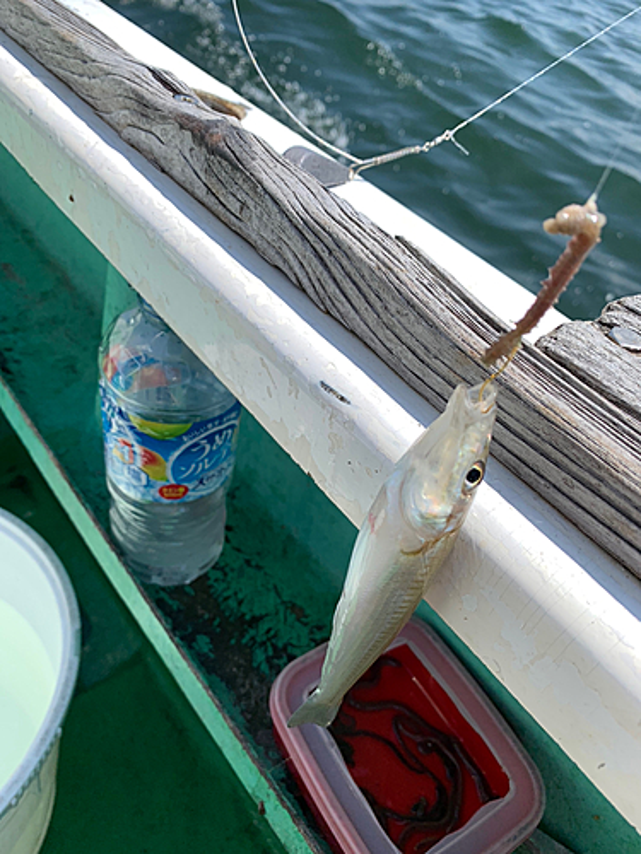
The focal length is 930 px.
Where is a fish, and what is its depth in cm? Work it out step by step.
Position in the image: (404, 542)
Opposite edges: (311, 723), (489, 381)
Span in the image = sqrt((489 - 311)^2 + (723 - 381)^2) = 386 px
True span ≈ 12.0 cm
Depth = focal length * true span / span in the image = 930 * 12.0 / 386 = 28.9 cm
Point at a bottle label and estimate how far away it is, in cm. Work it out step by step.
Position in the image: (168, 453)
Opposite edges: (105, 446), (233, 460)
Span in the image = sqrt((233 - 105)^2 + (460 - 446)^2) = 129 px
True span ≈ 6.8 cm
Depth = focal length * true span / span in the image = 930 * 6.8 / 129 = 49.0 cm
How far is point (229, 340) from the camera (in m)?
0.36
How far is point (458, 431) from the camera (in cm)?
27.5
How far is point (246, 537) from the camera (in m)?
0.62
